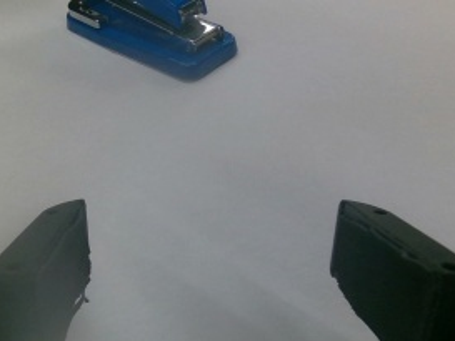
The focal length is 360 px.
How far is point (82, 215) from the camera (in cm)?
9.1
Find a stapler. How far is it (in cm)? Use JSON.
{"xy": [154, 30], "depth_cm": 22.8}
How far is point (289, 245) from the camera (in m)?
0.144
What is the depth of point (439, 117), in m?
0.183
